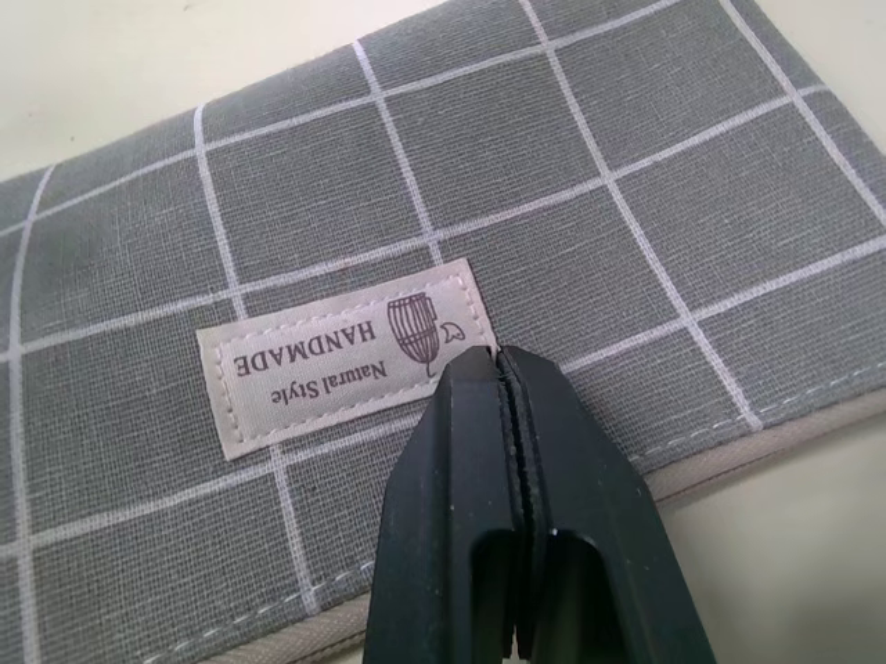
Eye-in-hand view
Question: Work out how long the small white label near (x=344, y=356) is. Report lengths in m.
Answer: 0.055 m.

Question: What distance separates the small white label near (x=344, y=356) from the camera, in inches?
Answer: 4.1 in.

